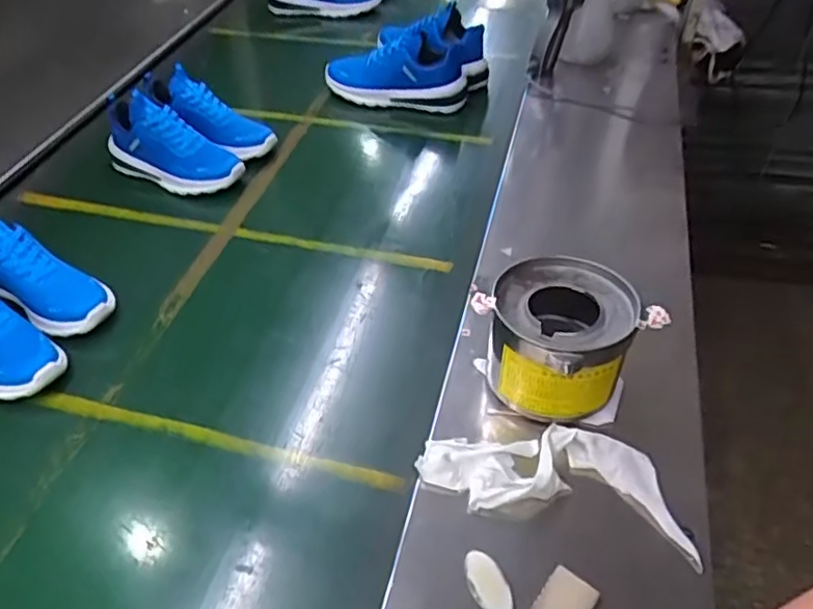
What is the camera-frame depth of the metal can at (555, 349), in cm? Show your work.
Edge pixels: (564, 256), (564, 422)
Real size across the view ≈ 17.3 cm
Size in the image = 422 − 256 = 166 px
Focal length ≈ 650 px
Distance = focal length × real size / size in the image = 650 × 17.3 / 166 = 67.7 cm
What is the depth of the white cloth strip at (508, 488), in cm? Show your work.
Edge pixels: (416, 469), (694, 544)
Real size across the view ≈ 27.7 cm
Size in the image = √((694 − 416)² + (544 − 469)²) = 288 px
Distance = focal length × real size / size in the image = 650 × 27.7 / 288 = 62.5 cm
